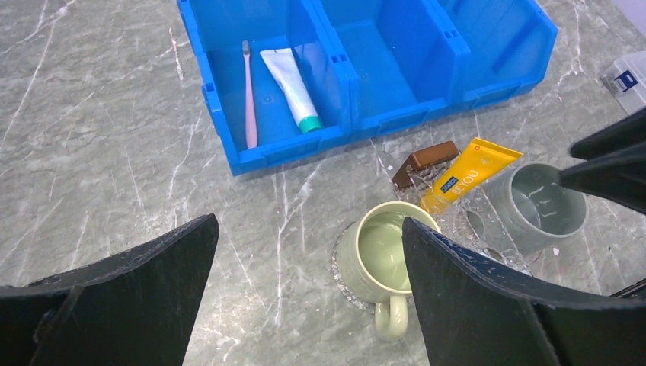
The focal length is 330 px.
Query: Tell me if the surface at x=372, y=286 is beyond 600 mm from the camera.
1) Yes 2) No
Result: 2
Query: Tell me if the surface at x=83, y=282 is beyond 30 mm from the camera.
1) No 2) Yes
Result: 2
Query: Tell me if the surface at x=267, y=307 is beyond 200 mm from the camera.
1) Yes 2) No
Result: 1
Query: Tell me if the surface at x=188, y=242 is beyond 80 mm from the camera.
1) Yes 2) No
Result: 1
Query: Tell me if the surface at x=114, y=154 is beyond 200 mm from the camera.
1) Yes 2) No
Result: 1
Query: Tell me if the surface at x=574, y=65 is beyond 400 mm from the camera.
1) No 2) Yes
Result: 2
